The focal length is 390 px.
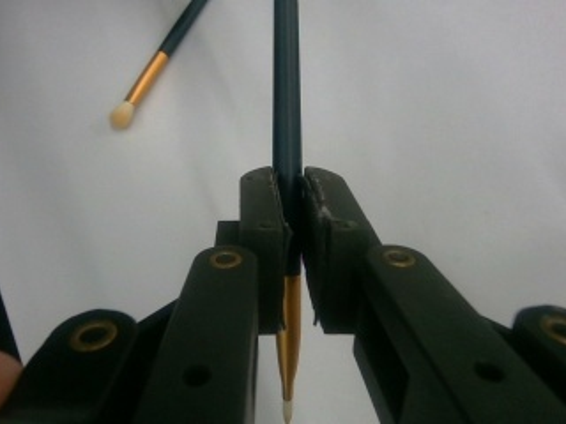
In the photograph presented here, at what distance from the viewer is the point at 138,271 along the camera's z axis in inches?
7.21

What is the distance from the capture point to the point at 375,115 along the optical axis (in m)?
0.210

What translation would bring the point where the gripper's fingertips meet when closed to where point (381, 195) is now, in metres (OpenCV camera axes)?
(0.047, -0.015, 0.087)

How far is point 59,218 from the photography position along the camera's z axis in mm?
187

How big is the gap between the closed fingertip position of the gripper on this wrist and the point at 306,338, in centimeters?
8.7

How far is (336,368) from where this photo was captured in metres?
0.179

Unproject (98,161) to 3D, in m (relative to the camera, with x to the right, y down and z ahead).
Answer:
(-0.097, -0.026, 0.195)

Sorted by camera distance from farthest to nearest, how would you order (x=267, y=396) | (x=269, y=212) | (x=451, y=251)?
(x=451, y=251)
(x=267, y=396)
(x=269, y=212)

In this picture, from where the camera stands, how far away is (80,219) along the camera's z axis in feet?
0.614

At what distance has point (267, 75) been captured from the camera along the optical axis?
0.212 metres

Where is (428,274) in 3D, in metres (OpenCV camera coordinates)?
(0.026, 0.011, 0.071)

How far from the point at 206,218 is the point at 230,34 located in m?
0.108

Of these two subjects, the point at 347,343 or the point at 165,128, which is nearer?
the point at 347,343

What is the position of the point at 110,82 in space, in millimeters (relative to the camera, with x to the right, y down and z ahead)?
(-95, -72, 206)

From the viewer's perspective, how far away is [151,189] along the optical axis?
193mm

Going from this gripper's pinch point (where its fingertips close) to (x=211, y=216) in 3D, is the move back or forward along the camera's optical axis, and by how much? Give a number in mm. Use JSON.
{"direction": "forward", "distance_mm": 79}

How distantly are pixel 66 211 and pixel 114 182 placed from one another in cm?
2.7

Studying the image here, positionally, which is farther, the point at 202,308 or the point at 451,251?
the point at 451,251

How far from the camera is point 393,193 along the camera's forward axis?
0.657ft

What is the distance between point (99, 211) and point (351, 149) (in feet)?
0.437

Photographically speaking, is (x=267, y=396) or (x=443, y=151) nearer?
(x=267, y=396)

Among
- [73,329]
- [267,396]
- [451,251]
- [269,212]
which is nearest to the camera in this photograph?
[73,329]

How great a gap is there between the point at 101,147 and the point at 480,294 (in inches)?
8.04

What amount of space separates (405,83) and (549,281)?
12.4cm

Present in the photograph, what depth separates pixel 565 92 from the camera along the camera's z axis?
0.724 feet

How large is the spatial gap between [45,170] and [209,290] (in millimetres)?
173

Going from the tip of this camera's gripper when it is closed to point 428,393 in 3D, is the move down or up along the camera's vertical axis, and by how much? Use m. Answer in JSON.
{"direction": "down", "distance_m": 0.017}
